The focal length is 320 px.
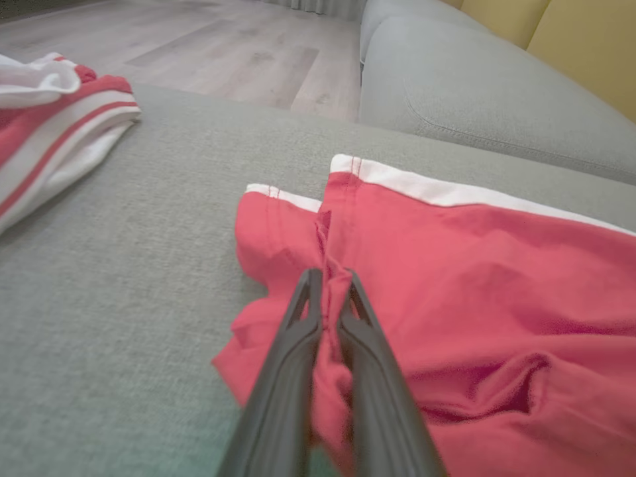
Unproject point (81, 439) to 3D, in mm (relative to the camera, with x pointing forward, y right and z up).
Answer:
(96, -73, -62)

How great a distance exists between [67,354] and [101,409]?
1.01 inches

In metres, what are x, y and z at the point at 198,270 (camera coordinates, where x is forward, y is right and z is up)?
(0.147, -0.054, -0.015)

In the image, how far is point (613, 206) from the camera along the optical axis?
26.6cm

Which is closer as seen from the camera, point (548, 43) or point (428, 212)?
point (428, 212)

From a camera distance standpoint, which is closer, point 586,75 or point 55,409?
point 55,409

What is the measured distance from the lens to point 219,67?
1.500m

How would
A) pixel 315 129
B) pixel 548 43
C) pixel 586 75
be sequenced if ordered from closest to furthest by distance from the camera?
pixel 315 129
pixel 586 75
pixel 548 43

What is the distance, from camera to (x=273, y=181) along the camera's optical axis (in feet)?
0.675

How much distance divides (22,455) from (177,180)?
0.468ft

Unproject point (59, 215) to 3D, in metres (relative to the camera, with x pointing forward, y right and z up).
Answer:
(0.161, -0.128, 0.011)

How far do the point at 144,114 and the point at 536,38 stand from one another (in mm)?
1511

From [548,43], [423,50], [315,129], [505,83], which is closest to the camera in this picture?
[315,129]

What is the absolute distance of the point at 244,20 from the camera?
7.594 feet

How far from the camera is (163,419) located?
103 millimetres

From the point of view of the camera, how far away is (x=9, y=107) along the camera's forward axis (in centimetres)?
15.3

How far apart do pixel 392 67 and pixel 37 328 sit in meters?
0.783

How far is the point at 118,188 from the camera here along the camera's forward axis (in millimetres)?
182

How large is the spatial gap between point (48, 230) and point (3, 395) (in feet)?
0.260

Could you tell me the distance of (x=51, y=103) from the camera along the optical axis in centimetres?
17.5

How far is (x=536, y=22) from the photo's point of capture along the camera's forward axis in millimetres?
1244

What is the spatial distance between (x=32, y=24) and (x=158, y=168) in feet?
7.024
